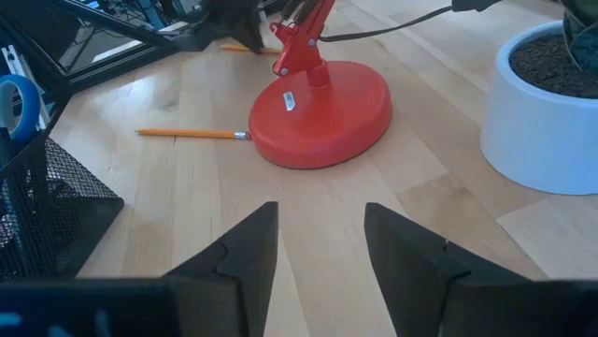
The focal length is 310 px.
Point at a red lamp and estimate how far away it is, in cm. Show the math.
Location: (320, 116)
Edges: (281, 52), (348, 158)
Size in pixels = √((348 − 281)² + (158 − 52)²) = 125 px
Actual size ≈ 11.6 cm
Distance = focal length × actual size ÷ size in pixels = 310 × 11.6 ÷ 125 = 28.8 cm
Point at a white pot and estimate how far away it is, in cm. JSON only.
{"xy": [540, 129], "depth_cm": 17.8}
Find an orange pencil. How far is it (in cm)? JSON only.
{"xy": [206, 134], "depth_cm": 35.7}
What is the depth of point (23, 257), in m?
0.242
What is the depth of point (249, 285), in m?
0.067
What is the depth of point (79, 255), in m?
0.276
